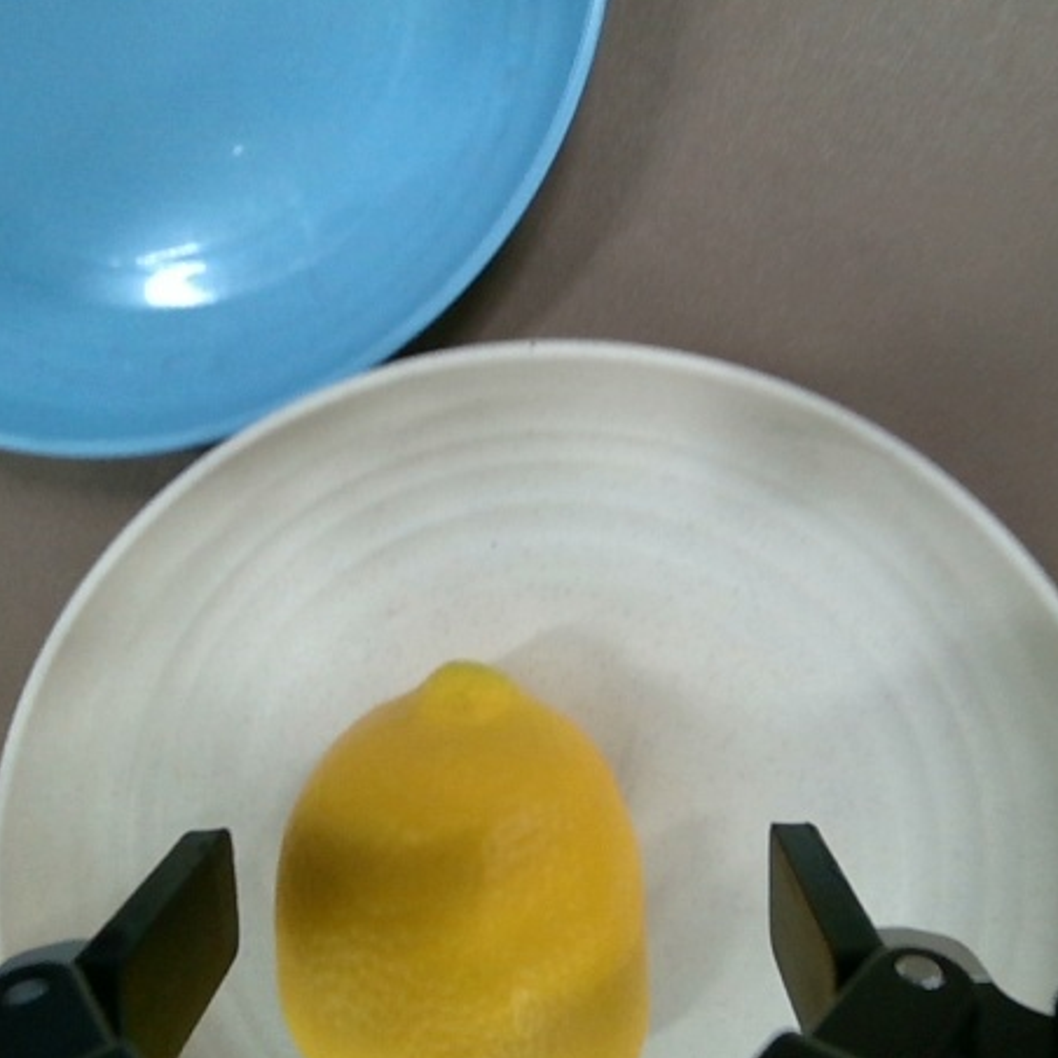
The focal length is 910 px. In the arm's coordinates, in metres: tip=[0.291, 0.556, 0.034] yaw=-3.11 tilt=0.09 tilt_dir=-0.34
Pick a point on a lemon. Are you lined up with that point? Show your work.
Lemon: pixel (464, 897)
Going straight down, the gripper lands at: (503, 841)
Gap right in the image ≈ -0.002 m
Gap up in the image ≈ 0.004 m
Image right, in the arm's axes = (cos(yaw), sin(yaw)) = (cos(-3.11), sin(-3.11)) = (-1.000, -0.032)
Image up, in the arm's axes = (-sin(yaw), cos(yaw)) = (0.032, -1.000)
Move = gap right × image right + gap up × image up = -0.002 × (-1.000, -0.032) + 0.004 × (0.032, -1.000) = (0.002, -0.004) m
New position = tip + move = (0.291, 0.556) + (0.002, -0.004) = (0.293, 0.552) m
Distance to move = √(0.002² + (-0.004)²) = 0.004 m
Lined up (within 0.02 m)? 0.004 < 0.02, so yes
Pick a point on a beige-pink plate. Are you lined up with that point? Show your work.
Beige-pink plate: pixel (792, 555)
Going straight down, the gripper lands at: (503, 841)
Gap right in the image ≈ 0.055 m
Gap up in the image ≈ 0.049 m
Image right, in the arm's axes = (cos(yaw), sin(yaw)) = (cos(-3.11), sin(-3.11)) = (-1.000, -0.032)
Image up, in the arm's axes = (-sin(yaw), cos(yaw)) = (0.032, -1.000)
Move = gap right × image right + gap up × image up = 0.055 × (-1.000, -0.032) + 0.049 × (0.032, -1.000) = (-0.053, -0.051) m
New position = tip + move = (0.291, 0.556) + (-0.053, -0.051) = (0.238, 0.505) m
Distance to move = √((-0.053)² + (-0.051)²) = 0.074 m
Lined up (within 0.02 m)? 0.074 ≥ 0.02, so no
